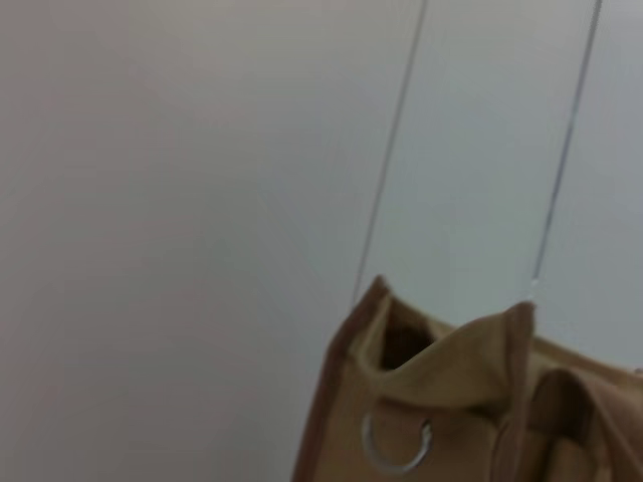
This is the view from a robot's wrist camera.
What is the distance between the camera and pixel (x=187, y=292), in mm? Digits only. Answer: 447
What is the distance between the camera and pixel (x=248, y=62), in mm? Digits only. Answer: 456
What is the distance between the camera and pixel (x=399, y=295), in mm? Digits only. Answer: 631
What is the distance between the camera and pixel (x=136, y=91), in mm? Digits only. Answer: 395
